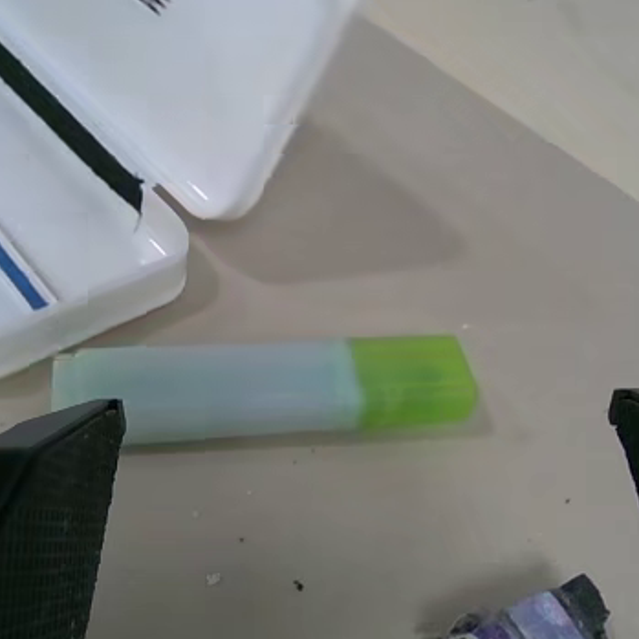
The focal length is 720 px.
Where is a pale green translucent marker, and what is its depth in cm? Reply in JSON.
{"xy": [185, 394], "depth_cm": 17.7}
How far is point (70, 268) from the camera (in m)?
0.216
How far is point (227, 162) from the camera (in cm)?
21.0
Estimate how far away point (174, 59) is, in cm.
21.9
